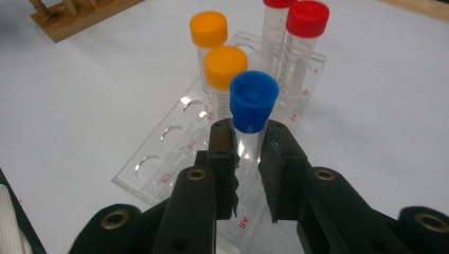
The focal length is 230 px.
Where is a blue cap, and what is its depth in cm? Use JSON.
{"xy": [254, 87], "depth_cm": 7.3}
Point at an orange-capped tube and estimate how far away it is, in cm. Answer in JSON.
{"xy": [227, 58], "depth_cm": 10.6}
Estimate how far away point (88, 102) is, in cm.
25.6
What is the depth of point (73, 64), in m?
0.293
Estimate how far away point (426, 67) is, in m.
0.265
